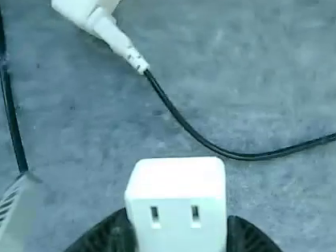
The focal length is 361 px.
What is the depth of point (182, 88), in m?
0.210
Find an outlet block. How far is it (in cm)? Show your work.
Pixel: (174, 242)
Edges: (134, 232), (227, 229)
Size in pixels = sqrt((227 - 134)^2 + (232 - 229)^2) = 93 px
Physical size: about 3.0 cm
Depth = focal length * physical size / size in pixels = 361 * 3.0 / 93 = 11.6 cm
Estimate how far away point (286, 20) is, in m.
0.197
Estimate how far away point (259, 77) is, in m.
0.203
